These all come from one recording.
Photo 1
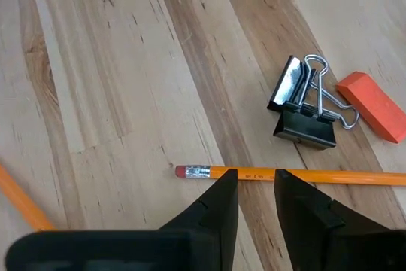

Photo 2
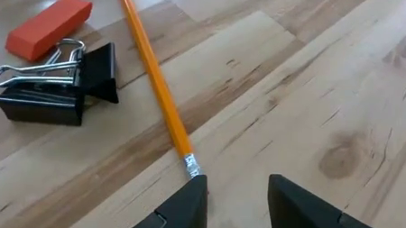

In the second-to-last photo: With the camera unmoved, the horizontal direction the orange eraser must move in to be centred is left.
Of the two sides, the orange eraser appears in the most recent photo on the left.
